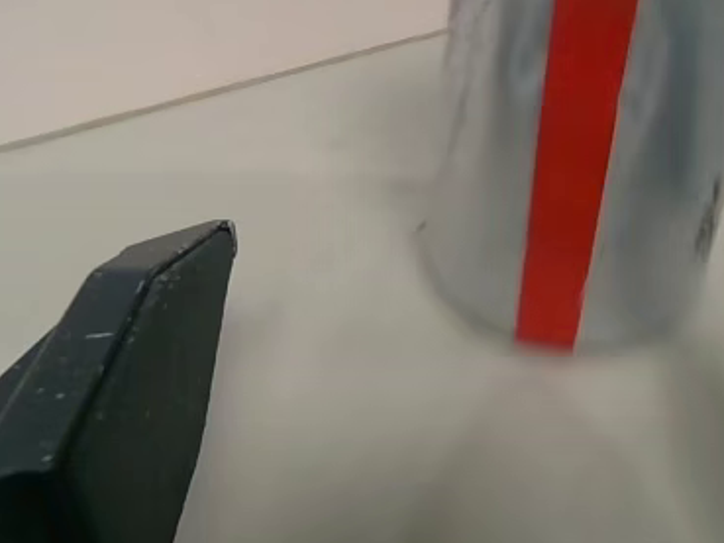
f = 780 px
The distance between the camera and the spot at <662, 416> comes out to 11.4 centimeters.
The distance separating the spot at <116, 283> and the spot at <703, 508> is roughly 8.1 centimeters.
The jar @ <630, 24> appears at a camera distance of 9.0 centimeters.
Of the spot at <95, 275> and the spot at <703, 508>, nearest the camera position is the spot at <95, 275>.
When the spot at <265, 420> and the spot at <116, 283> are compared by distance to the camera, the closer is the spot at <116, 283>.
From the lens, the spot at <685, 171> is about 10.5 centimeters away.
